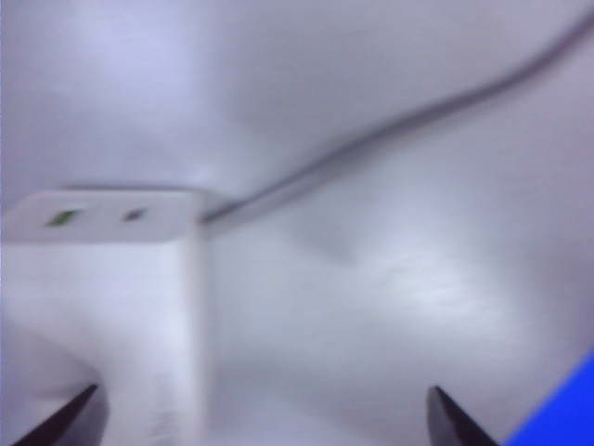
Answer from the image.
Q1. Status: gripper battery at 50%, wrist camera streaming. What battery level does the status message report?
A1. The gripper battery is reported at 50%.

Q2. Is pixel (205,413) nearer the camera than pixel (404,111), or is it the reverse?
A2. Pixel (404,111) is closer to the camera.

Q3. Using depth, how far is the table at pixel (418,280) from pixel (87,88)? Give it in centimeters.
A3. My estimate is 11.1 centimeters.

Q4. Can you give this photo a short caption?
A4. White box beside a grey cord

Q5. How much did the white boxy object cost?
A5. I can't tell its price from a photo.

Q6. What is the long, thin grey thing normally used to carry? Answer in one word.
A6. Electricity

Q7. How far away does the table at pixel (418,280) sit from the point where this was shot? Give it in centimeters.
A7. That's 13.7 centimeters.

